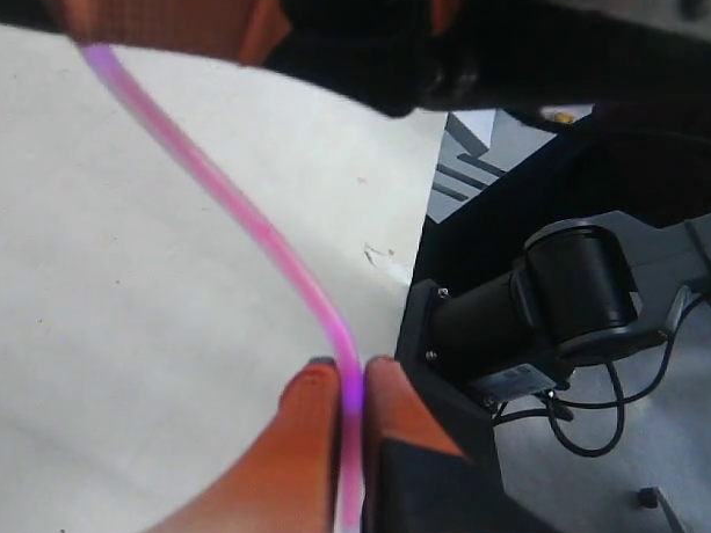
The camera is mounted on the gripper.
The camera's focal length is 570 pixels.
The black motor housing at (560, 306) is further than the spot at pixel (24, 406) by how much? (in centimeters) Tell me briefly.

Estimated 10.1 cm.

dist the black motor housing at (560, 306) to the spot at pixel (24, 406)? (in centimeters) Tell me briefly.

Close to 32.9 cm.

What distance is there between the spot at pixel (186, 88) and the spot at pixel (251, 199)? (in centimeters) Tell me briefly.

Looks like 10.8 cm.

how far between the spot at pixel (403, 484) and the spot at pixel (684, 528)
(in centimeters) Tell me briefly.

That's roughly 281.1 cm.

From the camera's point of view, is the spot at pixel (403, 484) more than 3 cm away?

Yes

